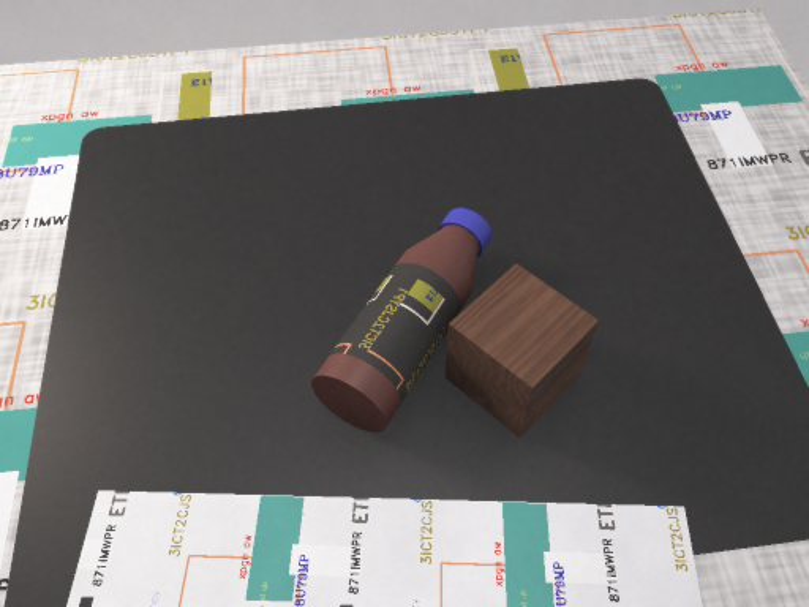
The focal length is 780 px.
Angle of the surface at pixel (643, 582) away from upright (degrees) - 90°
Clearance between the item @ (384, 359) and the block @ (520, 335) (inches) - 0.3 inches
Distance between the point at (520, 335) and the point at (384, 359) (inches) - 2.7 inches
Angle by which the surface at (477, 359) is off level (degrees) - 90°
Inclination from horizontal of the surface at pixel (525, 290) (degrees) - 0°
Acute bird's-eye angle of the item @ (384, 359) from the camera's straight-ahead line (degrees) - 30°
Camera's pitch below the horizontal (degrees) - 54°
